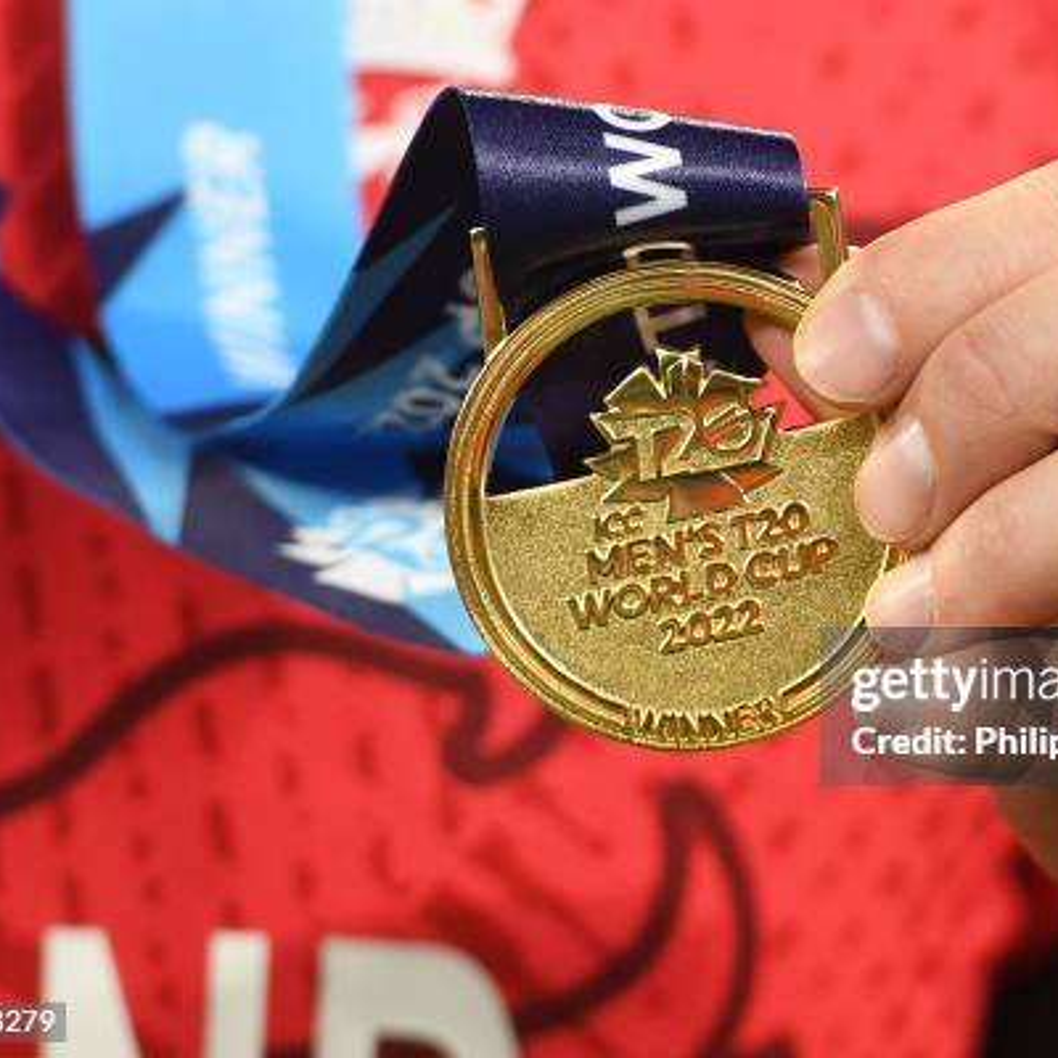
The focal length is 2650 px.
<question>please estimate depth for the gold medal at pixel (667, 525)
(a) 9 inches
(b) 13 inches
(c) 6 inches
(d) 21 inches</question>
<answer>b</answer>
<question>Tell me how far it is between the gold medal at pixel (667, 525) and the point at (6, 755).
(a) 5 inches
(b) 15 inches
(c) 8 inches
(d) 25 inches</question>
<answer>c</answer>
<question>Which object, the circular medal rim at pixel (482, 450) or the point at (265, 837), has more distance to the camera?
(a) the circular medal rim at pixel (482, 450)
(b) the point at (265, 837)</question>
<answer>b</answer>
<question>Who's closer to the camera, the point at (1017, 694) or the point at (6, 755)?
(a) the point at (6, 755)
(b) the point at (1017, 694)</question>
<answer>b</answer>
<question>Depth of the point at (294, 226) from the viewer?
(a) 20 inches
(b) 9 inches</question>
<answer>a</answer>
